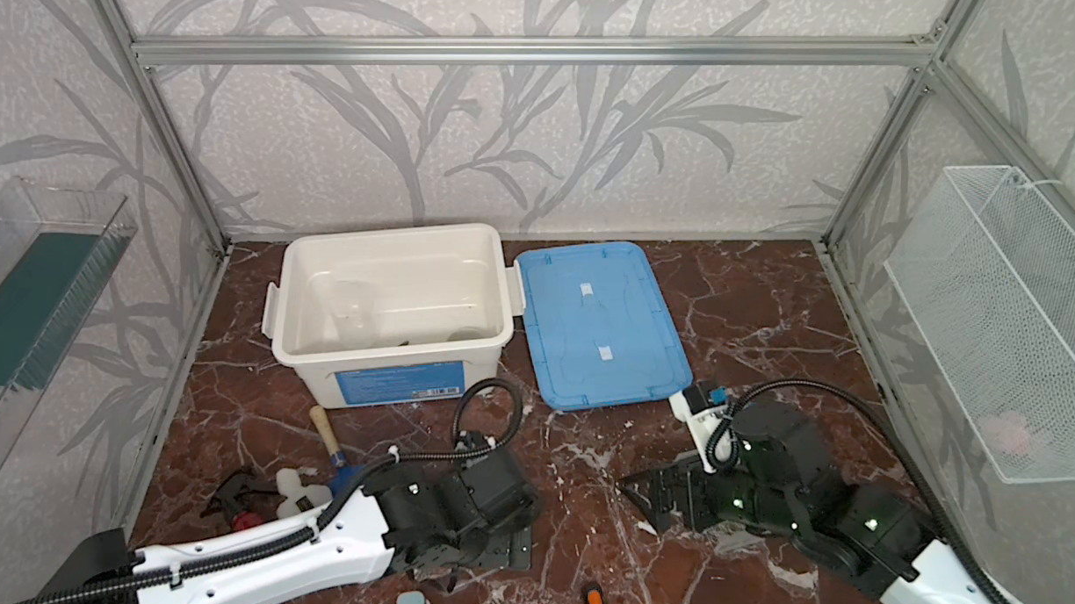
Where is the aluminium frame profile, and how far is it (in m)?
(155, 51), 0.957 m
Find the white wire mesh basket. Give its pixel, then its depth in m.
(1071, 383), 0.624 m
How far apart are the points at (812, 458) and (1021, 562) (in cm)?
53.1
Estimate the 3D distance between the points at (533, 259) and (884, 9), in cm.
66.1
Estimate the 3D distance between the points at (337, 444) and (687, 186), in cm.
76.8
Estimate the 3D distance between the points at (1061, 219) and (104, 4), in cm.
123.6
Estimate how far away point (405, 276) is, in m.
1.056
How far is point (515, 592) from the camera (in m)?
0.835
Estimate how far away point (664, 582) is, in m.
0.841
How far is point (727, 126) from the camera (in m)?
1.104
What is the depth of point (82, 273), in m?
0.692
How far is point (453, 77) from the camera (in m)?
1.030
